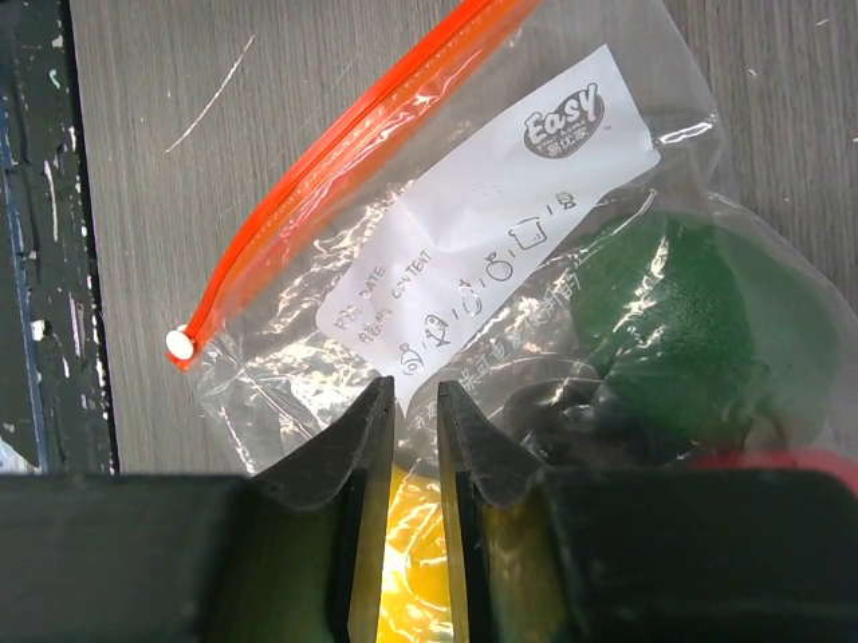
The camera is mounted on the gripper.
Between saying the white slider is on the photo's right and saying it is on the photo's left, which is the mistake, the first or the second?
Answer:
the first
If the centre marker had to be moved to sit on the white slider, should the marker go right or left?
Answer:
left
